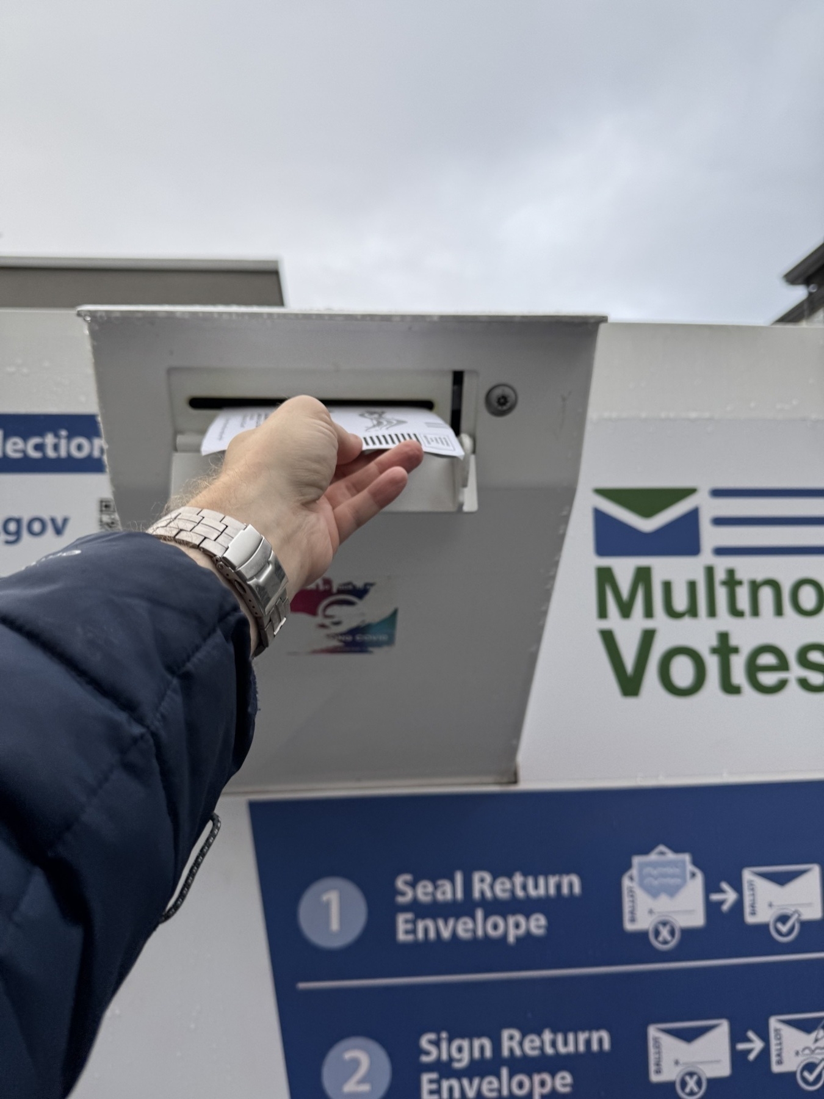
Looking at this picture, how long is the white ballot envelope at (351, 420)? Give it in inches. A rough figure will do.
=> 9 in or so.
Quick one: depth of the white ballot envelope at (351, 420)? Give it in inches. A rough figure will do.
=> It's 36 in away.
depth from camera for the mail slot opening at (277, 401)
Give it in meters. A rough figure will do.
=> It's 0.95 m away.
